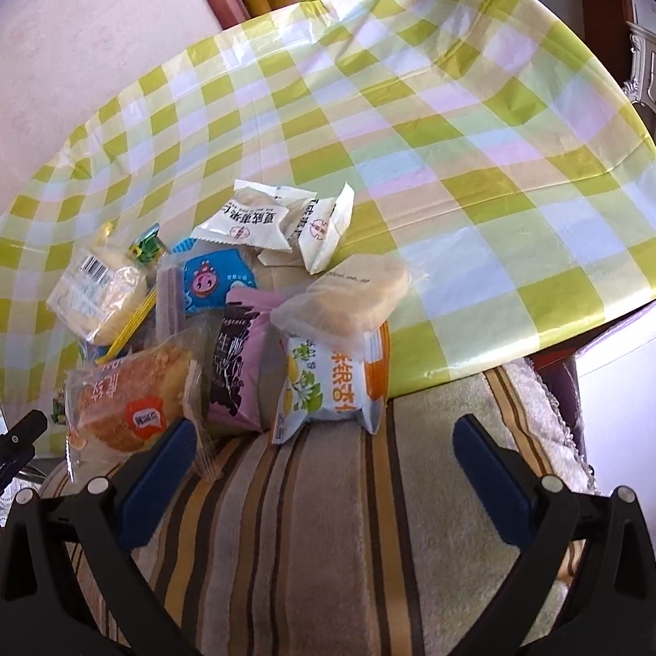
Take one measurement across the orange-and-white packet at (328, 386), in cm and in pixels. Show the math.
Actual size ≈ 5.1 cm
Opposite edges: (280, 391), (387, 382)
Apparent size = √((387 - 280)² + (391 - 382)²) = 107 px
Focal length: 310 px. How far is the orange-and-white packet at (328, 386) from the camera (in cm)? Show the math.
Depth = focal length · actual size / apparent size = 310 · 5.1 / 107 = 14.8 cm
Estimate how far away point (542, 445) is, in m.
0.109
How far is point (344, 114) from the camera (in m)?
0.302
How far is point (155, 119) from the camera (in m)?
0.413
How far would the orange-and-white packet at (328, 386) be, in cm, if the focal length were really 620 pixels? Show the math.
Depth = focal length · actual size / apparent size = 620 · 5.1 / 107 = 29.6 cm
